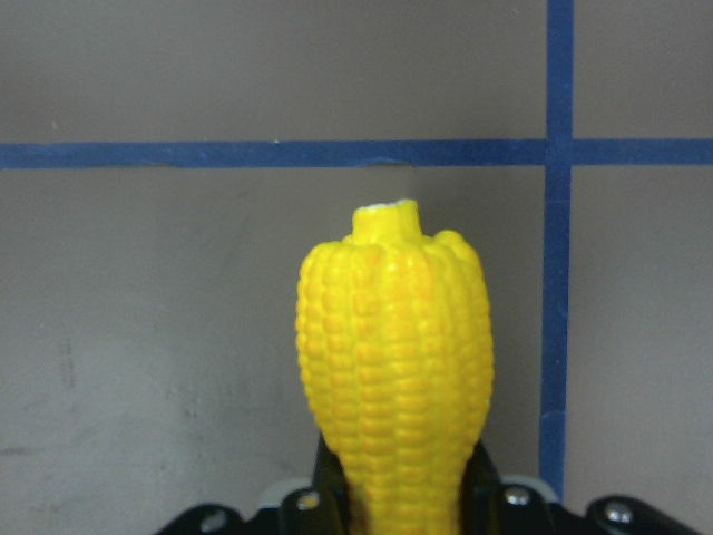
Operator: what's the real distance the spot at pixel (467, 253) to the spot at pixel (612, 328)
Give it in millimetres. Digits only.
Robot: 102
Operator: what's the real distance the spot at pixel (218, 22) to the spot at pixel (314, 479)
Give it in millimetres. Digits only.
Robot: 162
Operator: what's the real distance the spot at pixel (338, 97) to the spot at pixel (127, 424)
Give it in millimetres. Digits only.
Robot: 152
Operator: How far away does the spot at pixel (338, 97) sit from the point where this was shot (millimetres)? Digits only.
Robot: 192
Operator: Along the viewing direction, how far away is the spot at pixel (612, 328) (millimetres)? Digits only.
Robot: 199
